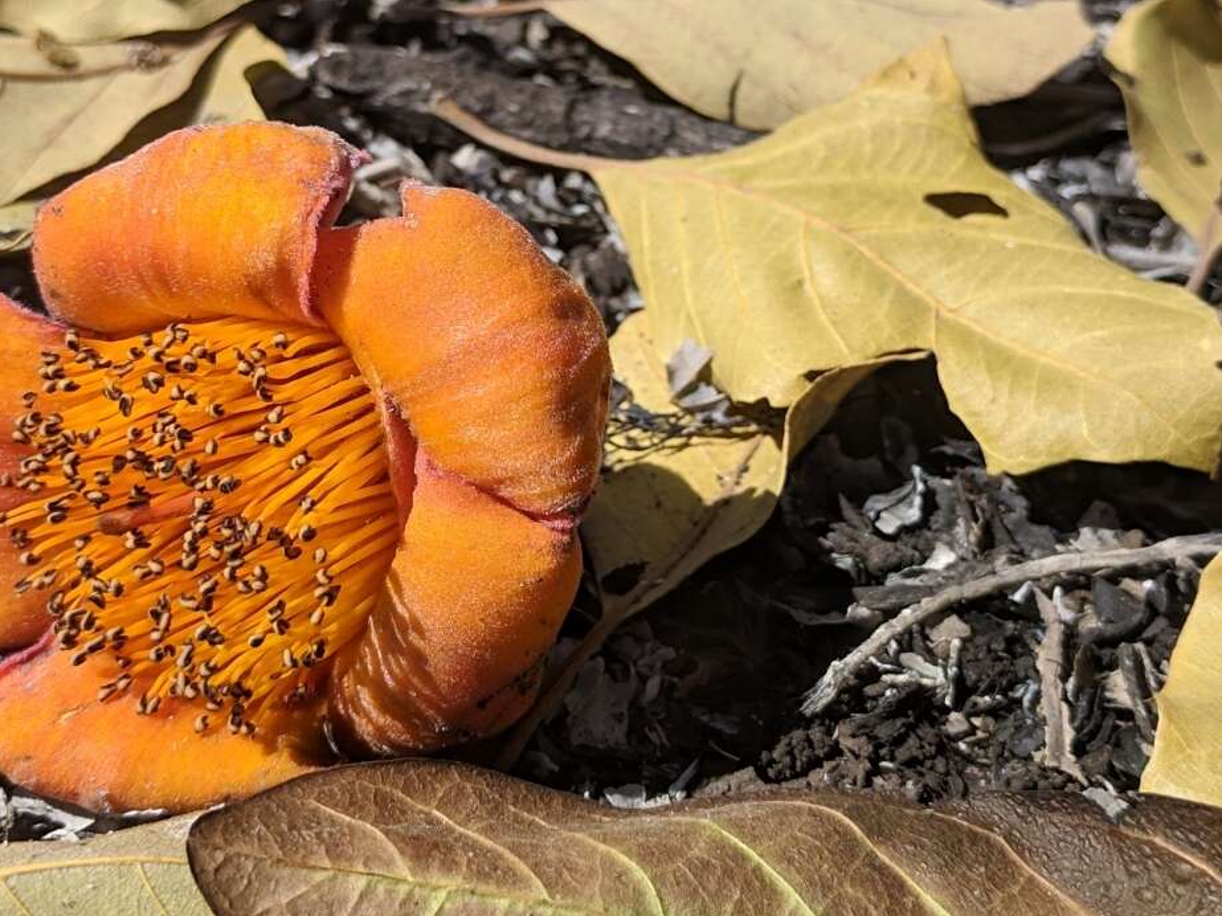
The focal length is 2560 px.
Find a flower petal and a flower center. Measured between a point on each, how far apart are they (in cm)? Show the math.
Flower petal: pixel (102, 741), depth ≈ 29.3 cm
Flower center: pixel (205, 511), depth ≈ 29.4 cm
Gap across the image ≈ 2.9 cm
Depth gap = 29.4 − 29.3 = 0.1 cm
Distance = √(gap across the image² + depth gap²) = √(2.9² + 0.1²) = 2.9 cm
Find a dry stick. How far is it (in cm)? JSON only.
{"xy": [994, 584], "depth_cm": 32.9}
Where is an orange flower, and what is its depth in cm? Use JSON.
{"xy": [257, 475], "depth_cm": 30.1}
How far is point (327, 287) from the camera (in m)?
0.30
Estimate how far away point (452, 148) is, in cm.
39.1
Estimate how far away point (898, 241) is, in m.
0.33
